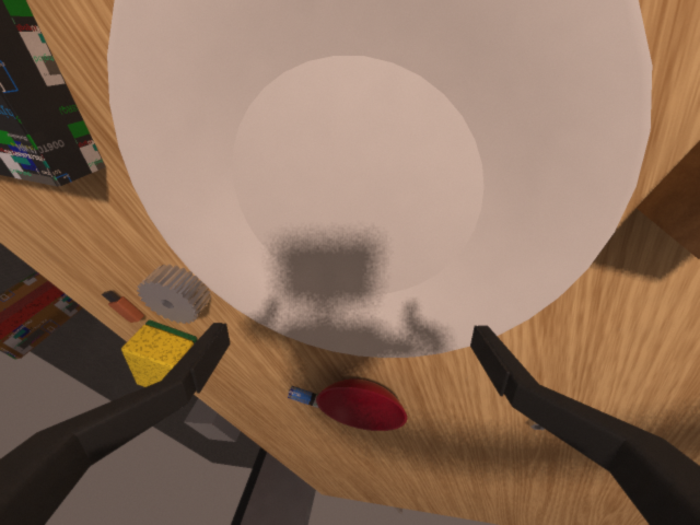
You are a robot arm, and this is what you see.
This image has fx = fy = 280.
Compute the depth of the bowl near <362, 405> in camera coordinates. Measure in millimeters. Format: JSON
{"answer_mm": 336}

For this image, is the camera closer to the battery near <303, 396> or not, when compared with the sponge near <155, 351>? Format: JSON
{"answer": false}

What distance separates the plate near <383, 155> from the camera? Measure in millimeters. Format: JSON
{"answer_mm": 147}

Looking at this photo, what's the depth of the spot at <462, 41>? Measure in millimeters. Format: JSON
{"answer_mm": 109}

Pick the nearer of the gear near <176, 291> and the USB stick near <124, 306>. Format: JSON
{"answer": "gear"}

